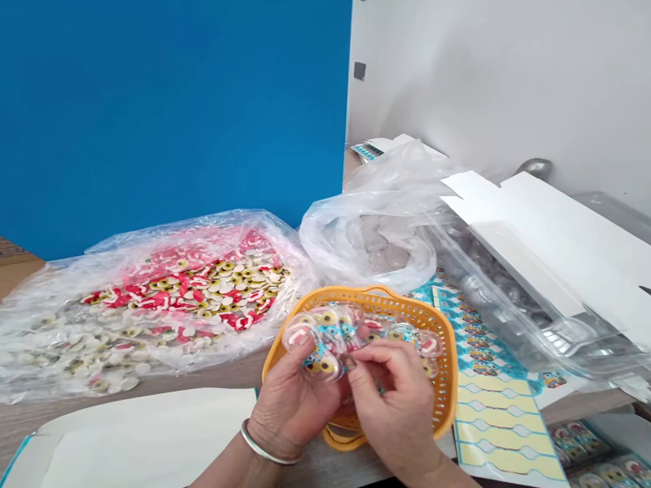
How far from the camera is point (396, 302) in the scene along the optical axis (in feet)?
1.36

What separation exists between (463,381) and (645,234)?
0.42 metres

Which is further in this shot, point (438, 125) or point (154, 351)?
point (438, 125)

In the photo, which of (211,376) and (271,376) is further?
(211,376)

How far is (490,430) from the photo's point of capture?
0.32 metres

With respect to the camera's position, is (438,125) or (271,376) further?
(438,125)

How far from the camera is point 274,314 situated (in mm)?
439

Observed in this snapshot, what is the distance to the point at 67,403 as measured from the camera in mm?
371

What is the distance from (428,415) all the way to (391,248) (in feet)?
1.44

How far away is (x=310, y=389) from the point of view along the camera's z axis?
0.873 feet

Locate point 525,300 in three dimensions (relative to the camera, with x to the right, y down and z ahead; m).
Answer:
(0.327, 0.122, 0.409)

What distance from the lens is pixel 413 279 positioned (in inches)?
19.30

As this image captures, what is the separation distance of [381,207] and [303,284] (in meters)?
0.26

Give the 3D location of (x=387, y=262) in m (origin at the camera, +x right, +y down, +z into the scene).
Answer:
(0.142, 0.057, 0.584)

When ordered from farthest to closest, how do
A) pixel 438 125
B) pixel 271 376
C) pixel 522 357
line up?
pixel 438 125
pixel 522 357
pixel 271 376

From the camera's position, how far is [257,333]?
405 millimetres

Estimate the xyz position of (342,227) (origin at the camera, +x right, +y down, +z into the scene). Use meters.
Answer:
(0.035, -0.043, 0.515)

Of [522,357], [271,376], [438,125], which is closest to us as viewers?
[271,376]

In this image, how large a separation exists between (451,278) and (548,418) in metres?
0.30

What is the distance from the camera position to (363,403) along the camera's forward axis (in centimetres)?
22.3

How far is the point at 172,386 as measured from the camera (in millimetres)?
392

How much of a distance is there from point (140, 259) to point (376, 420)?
0.53 metres

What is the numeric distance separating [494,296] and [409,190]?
1.059 feet
